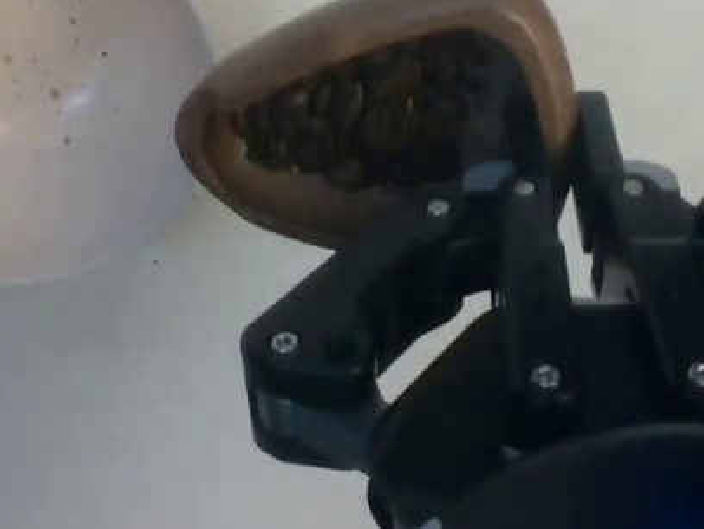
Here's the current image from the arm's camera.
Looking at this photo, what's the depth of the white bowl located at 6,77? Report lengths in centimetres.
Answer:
34.9
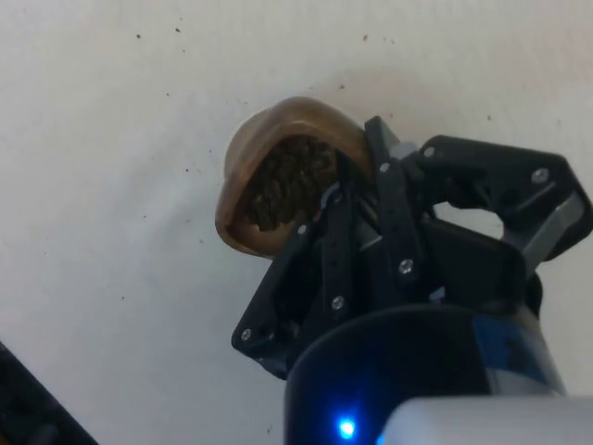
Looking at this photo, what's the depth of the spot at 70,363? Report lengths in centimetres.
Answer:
62.8
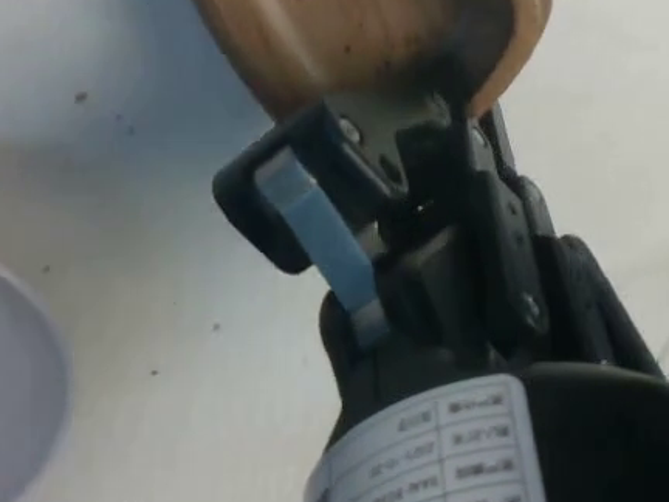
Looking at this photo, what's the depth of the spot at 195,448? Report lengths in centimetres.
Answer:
37.0
